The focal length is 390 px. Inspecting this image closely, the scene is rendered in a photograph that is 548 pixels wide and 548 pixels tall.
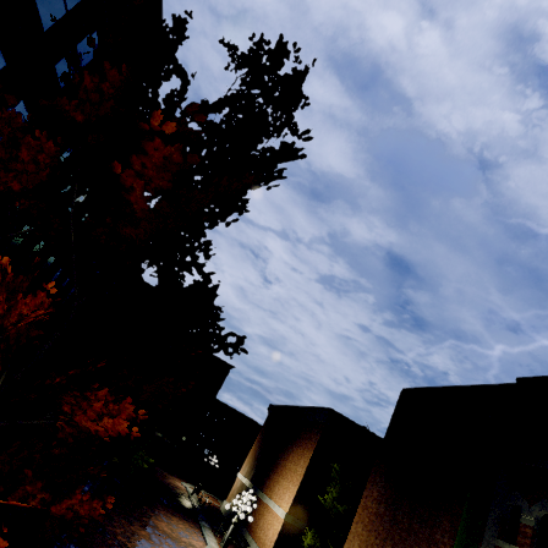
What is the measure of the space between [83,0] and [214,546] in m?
26.5

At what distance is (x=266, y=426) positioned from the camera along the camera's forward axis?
3753 centimetres

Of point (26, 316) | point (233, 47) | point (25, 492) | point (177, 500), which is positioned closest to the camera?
point (26, 316)

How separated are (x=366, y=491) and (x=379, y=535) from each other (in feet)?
8.05

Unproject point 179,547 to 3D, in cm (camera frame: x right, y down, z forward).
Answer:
(-492, 1413, 1969)

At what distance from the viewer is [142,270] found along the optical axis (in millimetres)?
31676

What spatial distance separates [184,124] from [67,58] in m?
3.20

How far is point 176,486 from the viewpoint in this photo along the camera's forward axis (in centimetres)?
3567

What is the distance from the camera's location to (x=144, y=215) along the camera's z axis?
5425 millimetres

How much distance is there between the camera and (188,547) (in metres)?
20.5

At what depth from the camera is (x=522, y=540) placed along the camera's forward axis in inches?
427

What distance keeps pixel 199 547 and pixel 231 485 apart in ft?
121

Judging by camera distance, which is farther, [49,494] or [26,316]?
[49,494]

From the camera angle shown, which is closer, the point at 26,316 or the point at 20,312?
the point at 26,316

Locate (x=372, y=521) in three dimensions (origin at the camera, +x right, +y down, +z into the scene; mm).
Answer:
(4219, 10671, 16582)

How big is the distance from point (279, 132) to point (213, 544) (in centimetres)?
2531

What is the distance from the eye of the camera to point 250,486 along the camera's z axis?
104 ft

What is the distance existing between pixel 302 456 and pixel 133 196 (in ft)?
82.9

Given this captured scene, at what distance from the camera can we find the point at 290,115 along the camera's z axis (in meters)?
6.46

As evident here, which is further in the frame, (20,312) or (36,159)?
(36,159)

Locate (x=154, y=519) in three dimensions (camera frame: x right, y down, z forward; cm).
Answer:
(-693, 1421, 2210)

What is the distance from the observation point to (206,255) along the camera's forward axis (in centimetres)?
716

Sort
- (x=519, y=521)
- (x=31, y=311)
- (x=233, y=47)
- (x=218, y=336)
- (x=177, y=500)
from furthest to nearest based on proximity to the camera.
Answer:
(x=177, y=500)
(x=218, y=336)
(x=519, y=521)
(x=233, y=47)
(x=31, y=311)
